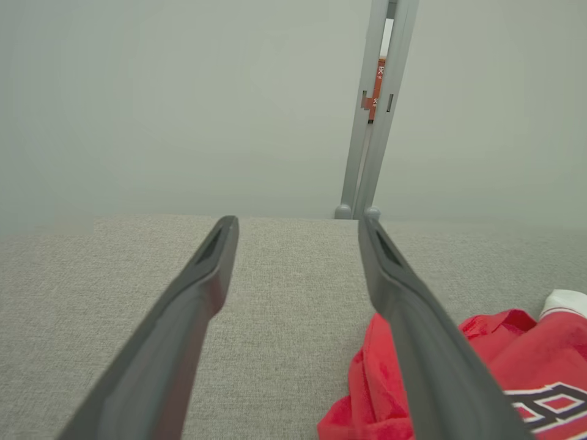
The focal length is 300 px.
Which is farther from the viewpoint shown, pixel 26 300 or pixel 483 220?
pixel 483 220

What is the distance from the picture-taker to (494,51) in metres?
0.554

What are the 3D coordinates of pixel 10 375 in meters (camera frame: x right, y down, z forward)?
(-0.194, 0.107, 0.194)

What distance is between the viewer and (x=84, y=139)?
0.610 m

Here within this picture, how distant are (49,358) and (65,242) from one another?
0.544 ft

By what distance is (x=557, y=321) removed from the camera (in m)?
0.200

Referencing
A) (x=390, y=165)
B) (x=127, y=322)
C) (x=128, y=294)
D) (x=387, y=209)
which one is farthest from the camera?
(x=387, y=209)

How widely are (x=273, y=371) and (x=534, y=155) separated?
2.514ft

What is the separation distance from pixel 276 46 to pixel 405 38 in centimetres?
24.1

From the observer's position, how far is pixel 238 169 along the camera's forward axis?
0.662 metres

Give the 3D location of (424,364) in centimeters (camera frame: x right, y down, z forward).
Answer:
(2.7, 3.0, 6.3)

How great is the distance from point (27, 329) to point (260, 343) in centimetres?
18.5

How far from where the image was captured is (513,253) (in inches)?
14.32

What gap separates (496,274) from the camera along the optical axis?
1.056ft

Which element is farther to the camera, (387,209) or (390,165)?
(387,209)

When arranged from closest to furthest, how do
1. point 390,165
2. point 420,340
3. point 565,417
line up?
point 420,340, point 565,417, point 390,165

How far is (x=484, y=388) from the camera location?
2.15 inches

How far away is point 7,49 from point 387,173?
0.799m

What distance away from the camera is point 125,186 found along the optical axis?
0.668 m

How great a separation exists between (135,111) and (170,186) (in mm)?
174

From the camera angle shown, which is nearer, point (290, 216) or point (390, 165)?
point (390, 165)

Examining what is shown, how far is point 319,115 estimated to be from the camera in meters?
0.611

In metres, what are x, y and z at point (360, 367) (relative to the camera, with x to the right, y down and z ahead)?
(0.043, 0.095, 0.195)
